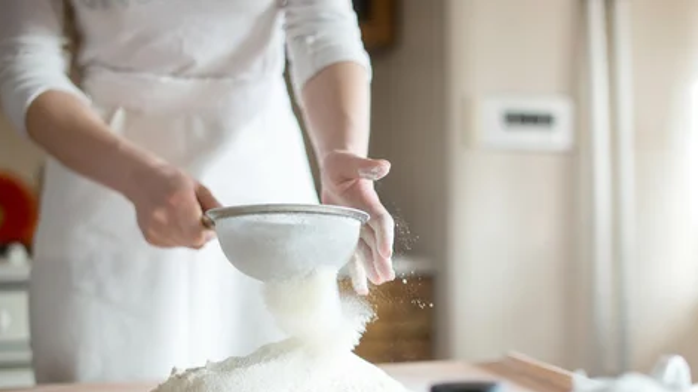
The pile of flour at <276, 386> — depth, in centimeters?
118.7

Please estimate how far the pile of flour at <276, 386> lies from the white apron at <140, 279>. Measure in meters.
0.484

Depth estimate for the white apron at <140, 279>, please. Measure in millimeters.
1619

